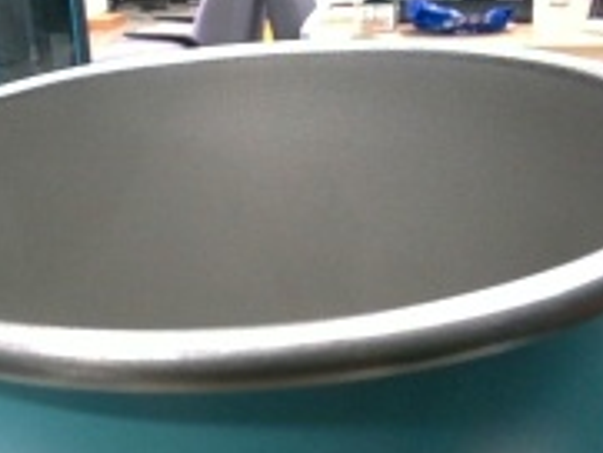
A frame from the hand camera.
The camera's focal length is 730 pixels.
### what is distance between point <241, 134> and point <91, 298>
Options: 0.3 inches | 0.7 inches | 1.6 inches
1.6 inches

### Checking: how far is point <434, 234> from my camera right now?
Options: 8.6 inches | 16.2 inches | 4.5 inches
4.5 inches

### I need to know which of point <91, 298> and point <578, 38> is farther from the camera.
Options: point <91, 298> | point <578, 38>
point <578, 38>

### camera to point <41, 41> distance pls
Options: 62.2 inches | 30.9 inches
62.2 inches

### Checking: how far is point <41, 41> from point <254, 168>?
Options: 127.5 inches | 15.7 inches | 31.6 inches | 63.5 inches
63.5 inches

### the depth at point <241, 134>?
Options: 8.3 inches | 5.1 inches
5.1 inches

### If I'm looking through this camera, how far away is point <254, 168>?
Options: 5.2 inches | 10.9 inches
5.2 inches

### depth of point <271, 274>
Options: 8.8 inches | 5.4 inches
5.4 inches

